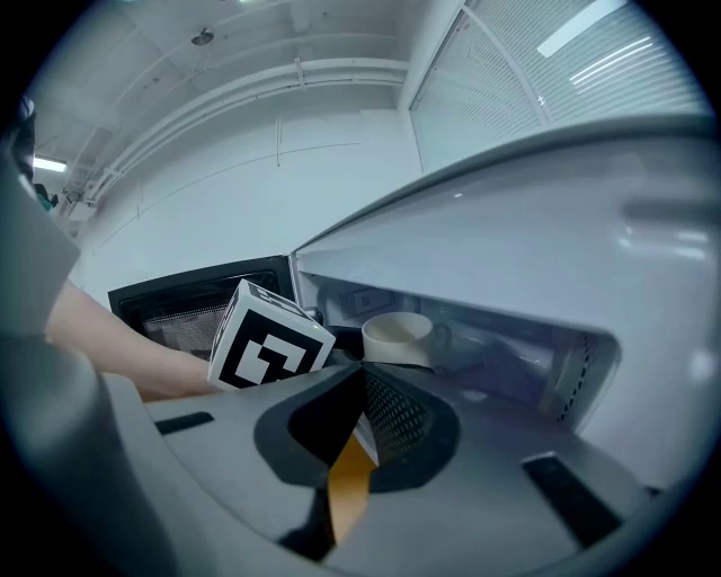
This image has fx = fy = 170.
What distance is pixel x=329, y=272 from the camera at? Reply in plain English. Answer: As far as I can tell, pixel x=329, y=272 is 125 millimeters from the camera.
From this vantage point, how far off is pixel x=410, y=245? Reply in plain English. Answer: In this image, the depth of pixel x=410, y=245 is roughly 52 millimeters.
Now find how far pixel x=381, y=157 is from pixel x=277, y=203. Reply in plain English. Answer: Pixel x=277, y=203 and pixel x=381, y=157 are 1227 millimeters apart.
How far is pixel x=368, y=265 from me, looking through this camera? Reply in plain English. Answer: Pixel x=368, y=265 appears at a camera distance of 75 millimeters.
